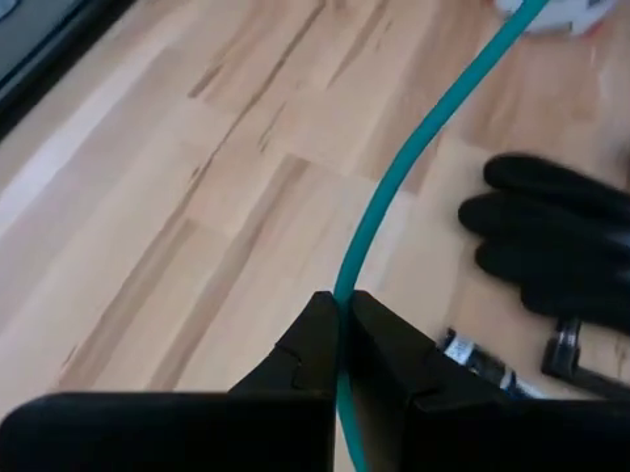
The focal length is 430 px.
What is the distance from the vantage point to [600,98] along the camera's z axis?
0.30 m

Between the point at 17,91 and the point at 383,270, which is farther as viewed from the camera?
the point at 17,91

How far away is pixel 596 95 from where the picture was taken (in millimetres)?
302

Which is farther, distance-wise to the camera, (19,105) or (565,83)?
(565,83)

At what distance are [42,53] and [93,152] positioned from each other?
0.300ft

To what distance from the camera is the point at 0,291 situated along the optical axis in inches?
9.16

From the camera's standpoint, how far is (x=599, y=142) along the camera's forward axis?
11.19 inches

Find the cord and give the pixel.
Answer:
(419,135)

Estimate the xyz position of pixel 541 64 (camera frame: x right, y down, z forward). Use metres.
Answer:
(0.164, -0.124, 0.315)

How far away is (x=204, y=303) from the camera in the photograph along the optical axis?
0.23 meters

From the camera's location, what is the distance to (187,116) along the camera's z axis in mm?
291

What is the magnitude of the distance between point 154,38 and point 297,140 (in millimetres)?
152

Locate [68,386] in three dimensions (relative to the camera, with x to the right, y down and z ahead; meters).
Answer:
(-0.127, 0.077, 0.211)

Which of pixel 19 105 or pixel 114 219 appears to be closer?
pixel 114 219

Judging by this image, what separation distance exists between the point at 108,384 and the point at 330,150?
0.19m

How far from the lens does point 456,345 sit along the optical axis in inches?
8.17

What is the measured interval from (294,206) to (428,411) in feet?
0.70

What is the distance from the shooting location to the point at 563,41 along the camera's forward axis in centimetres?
32.6
